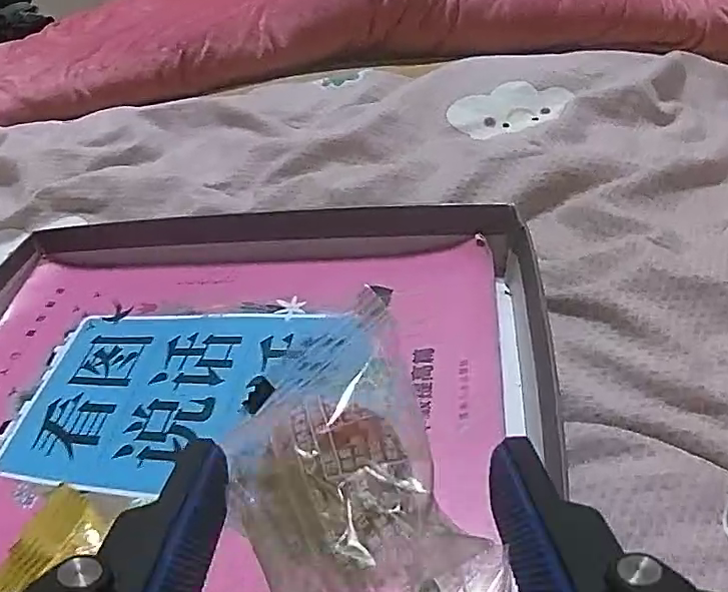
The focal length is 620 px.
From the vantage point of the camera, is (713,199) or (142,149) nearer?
(713,199)

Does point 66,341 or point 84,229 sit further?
point 84,229

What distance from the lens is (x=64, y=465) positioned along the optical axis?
9.42 inches

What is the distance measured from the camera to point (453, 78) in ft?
1.604

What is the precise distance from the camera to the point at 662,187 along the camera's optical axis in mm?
334

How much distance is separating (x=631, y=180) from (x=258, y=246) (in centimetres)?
22.1

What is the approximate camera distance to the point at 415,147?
1.386 feet

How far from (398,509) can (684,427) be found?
160 millimetres

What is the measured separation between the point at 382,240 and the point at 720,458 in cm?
20.6

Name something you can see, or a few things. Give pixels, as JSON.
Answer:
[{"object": "clear wrapped snack", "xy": [370, 494]}]

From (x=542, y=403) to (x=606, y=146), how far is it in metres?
0.238

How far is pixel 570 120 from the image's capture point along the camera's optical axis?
0.415 m

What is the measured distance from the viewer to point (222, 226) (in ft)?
1.136

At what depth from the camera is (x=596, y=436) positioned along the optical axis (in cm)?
22.3

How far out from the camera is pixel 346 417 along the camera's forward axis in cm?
11.2

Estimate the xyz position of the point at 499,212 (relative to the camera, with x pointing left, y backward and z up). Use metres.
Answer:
(-0.071, -0.314, 0.043)

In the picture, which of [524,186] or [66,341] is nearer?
[66,341]

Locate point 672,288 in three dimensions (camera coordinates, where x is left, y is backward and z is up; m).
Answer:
(-0.142, -0.258, 0.003)
